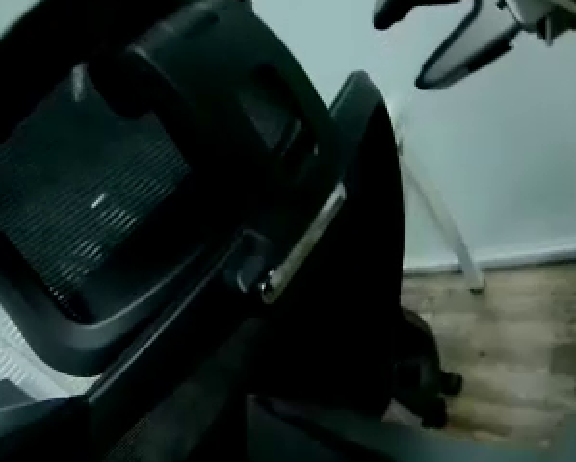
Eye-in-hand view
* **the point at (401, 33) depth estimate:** 79 centimetres
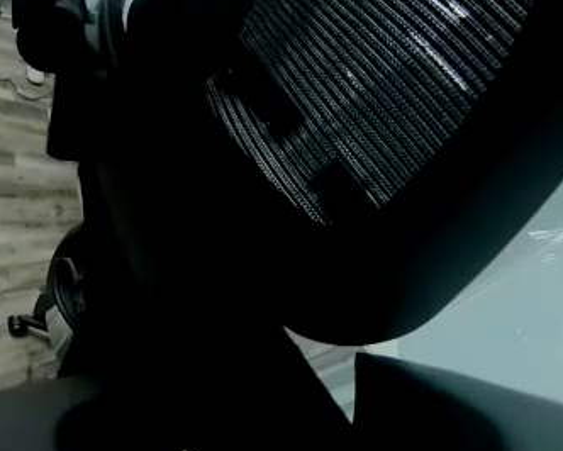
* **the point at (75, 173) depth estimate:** 116 centimetres
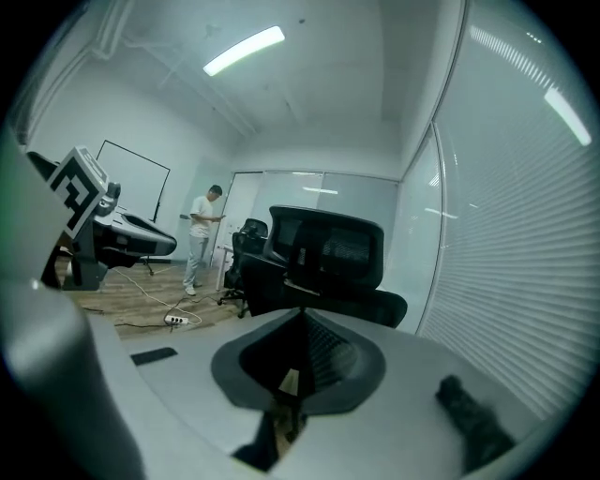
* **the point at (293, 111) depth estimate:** 242 centimetres
